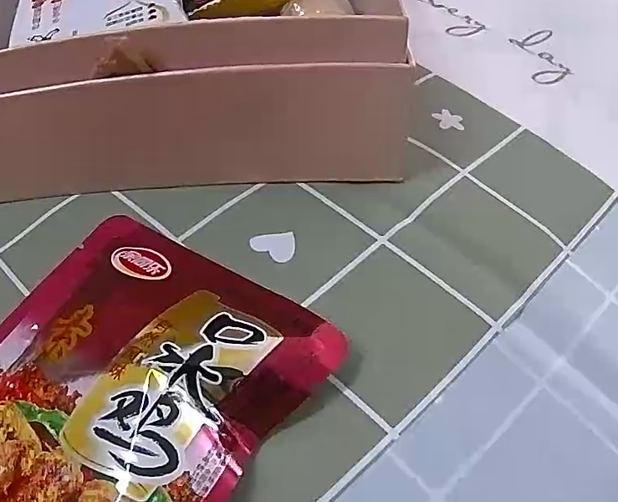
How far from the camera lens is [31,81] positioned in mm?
184

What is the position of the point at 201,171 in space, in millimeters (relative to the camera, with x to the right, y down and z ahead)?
(-37, -29, 219)

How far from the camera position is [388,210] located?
0.219m

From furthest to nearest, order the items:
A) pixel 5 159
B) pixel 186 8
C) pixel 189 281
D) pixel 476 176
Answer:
pixel 186 8 → pixel 476 176 → pixel 5 159 → pixel 189 281

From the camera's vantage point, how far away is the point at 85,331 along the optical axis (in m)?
0.170

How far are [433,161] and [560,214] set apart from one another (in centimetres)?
5.2

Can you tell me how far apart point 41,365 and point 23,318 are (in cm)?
2.2

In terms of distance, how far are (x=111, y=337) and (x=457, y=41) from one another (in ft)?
0.740

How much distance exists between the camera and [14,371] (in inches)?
6.45

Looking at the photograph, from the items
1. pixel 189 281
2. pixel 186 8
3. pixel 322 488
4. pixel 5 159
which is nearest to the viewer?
pixel 322 488

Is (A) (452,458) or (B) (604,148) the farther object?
(B) (604,148)

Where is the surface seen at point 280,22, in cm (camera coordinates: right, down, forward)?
(-0.6, -6.9, 17.9)

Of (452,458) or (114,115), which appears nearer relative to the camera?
(452,458)

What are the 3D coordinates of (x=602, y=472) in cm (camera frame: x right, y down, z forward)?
(8.8, 5.8, 16.0)

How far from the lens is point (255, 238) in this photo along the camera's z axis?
0.209 metres

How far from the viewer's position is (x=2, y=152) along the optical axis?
20.3cm

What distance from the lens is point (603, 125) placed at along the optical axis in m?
0.260

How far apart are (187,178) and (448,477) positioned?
13.4 cm

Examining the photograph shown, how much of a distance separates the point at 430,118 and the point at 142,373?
161 millimetres

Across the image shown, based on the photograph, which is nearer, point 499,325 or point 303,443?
point 303,443

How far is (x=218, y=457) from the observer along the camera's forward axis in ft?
0.488

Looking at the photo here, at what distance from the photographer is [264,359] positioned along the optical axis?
16.4 cm

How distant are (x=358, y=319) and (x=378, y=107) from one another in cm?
6.9
